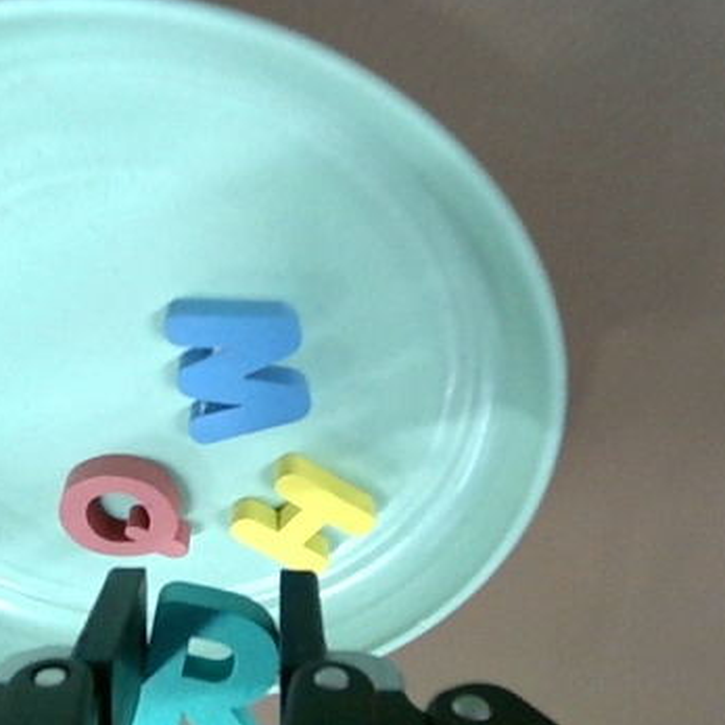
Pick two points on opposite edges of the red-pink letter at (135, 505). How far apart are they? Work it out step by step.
Actual span ≈ 3.3 cm
Endpoints: (61, 503), (180, 507)
Apparent span = sqrt((180 - 61)^2 + (507 - 503)^2) = 119 px
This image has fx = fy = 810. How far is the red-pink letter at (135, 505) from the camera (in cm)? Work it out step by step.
Distance = focal length * actual span / apparent span = 810 * 3.3 / 119 = 22.5 cm
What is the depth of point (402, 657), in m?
0.273
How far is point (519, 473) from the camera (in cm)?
19.5
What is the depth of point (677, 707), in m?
0.289
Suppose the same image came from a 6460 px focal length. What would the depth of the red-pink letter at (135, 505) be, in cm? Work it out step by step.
Distance = focal length * actual span / apparent span = 6460 * 3.3 / 119 = 179.1 cm
